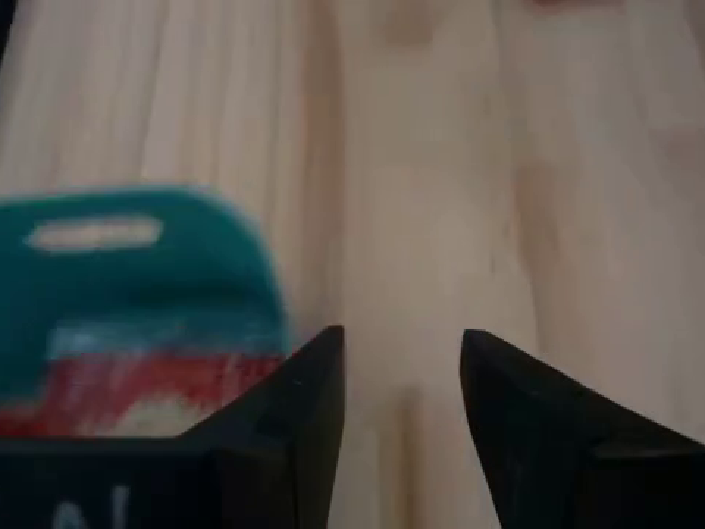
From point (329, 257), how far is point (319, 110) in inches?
4.37

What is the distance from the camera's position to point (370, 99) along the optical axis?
340 mm

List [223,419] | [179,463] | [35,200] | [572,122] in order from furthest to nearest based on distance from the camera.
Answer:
[572,122], [35,200], [223,419], [179,463]

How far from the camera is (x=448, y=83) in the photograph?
0.337 m

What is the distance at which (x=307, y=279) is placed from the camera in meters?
0.305

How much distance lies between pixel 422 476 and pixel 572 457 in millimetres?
227

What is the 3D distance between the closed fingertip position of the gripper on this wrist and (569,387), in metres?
0.041

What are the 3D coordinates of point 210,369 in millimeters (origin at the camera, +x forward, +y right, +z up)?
(252, -75, -55)

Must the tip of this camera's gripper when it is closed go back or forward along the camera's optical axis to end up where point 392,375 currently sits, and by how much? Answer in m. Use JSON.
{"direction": "forward", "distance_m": 0.174}

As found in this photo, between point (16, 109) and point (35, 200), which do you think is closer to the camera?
point (35, 200)

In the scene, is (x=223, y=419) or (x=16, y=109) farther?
(x=16, y=109)

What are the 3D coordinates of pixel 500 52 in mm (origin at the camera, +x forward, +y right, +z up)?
(339, 106, 153)

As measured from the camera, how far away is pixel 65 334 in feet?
0.923

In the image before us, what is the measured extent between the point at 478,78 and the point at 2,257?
309 mm

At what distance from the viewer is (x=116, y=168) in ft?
1.133

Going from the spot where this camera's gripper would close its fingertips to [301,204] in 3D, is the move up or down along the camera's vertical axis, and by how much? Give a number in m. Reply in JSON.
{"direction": "up", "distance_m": 0.060}

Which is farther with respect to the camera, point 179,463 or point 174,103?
point 174,103

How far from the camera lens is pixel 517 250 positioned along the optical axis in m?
0.296

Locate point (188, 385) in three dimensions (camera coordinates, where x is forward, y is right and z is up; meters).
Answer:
(0.248, -0.085, -0.063)

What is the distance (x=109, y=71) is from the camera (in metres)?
0.373

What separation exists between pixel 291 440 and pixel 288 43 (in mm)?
360

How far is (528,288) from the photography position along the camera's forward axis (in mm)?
289

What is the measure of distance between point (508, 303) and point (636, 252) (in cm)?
8.6

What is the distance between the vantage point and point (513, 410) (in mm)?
76

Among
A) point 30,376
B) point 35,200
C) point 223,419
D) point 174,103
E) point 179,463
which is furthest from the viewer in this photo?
point 174,103

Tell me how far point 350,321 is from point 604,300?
0.507ft

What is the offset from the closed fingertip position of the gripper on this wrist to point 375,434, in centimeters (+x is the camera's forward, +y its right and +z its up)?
(16.6, 0.0, -7.9)
